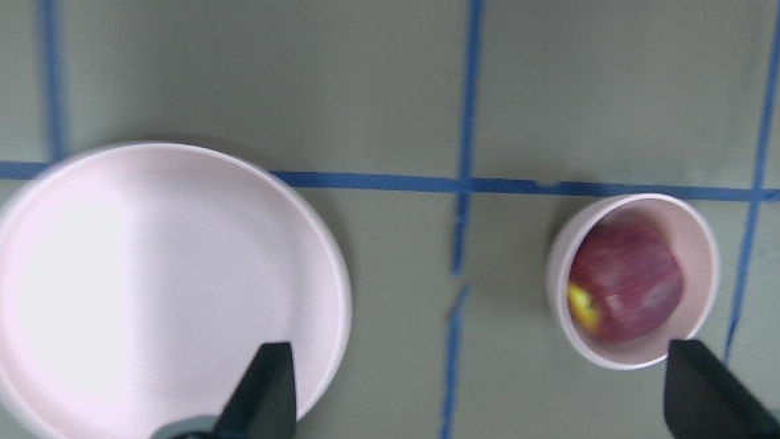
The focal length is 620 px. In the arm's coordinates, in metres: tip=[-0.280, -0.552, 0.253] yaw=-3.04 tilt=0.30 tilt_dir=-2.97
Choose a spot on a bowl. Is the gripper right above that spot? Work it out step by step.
Bowl: at (685, 232)
Where the gripper would land: (347, 202)
Error right in the image ≈ 0.226 m
Error up in the image ≈ -0.028 m
Image right, in the arm's axes = (cos(yaw), sin(yaw)) = (cos(-3.04), sin(-3.04)) = (-0.995, -0.101)
Image up, in the arm's axes = (-sin(yaw), cos(yaw)) = (0.101, -0.995)
Move = error right × image right + error up × image up = 0.226 × (-0.995, -0.101) + (-0.028) × (0.101, -0.995) = (-0.228, 0.005) m
New position = tip + move = (-0.280, -0.552) + (-0.228, 0.005) = (-0.508, -0.547) m
Length of the move = √((-0.228)² + 0.005²) = 0.228 m
Lined up (within 0.02 m)? 0.228 ≥ 0.02, so no
